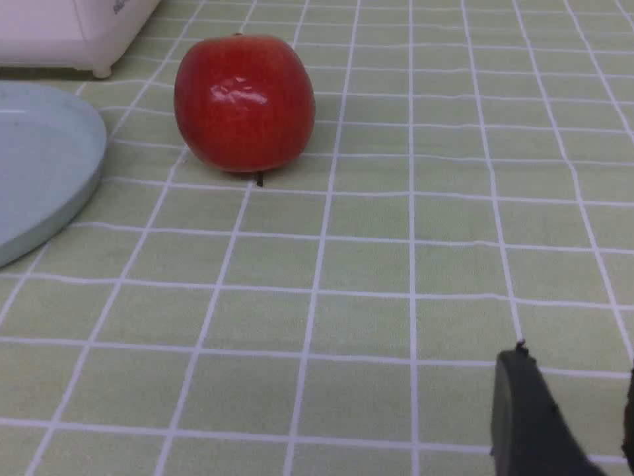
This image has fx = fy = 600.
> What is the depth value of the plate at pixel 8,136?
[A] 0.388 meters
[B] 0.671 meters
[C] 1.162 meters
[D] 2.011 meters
A
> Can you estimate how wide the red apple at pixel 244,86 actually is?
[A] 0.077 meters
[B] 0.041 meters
A
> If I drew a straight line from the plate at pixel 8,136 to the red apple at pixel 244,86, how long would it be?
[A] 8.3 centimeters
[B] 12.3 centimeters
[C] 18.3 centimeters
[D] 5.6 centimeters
C
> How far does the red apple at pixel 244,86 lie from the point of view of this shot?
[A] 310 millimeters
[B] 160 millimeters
A
